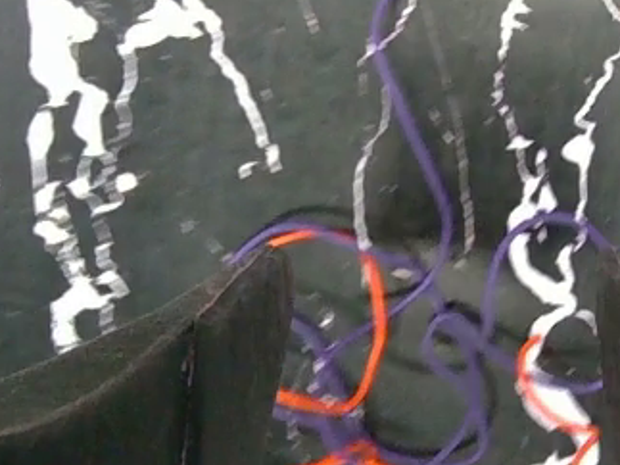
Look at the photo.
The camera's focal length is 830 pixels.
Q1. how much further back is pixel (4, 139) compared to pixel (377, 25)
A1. 4.2 cm

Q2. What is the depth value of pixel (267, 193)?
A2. 23.0 cm

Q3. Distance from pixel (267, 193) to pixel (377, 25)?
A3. 5.4 cm

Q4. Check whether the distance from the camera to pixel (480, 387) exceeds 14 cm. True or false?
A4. true

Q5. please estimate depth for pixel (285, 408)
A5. 24.6 cm

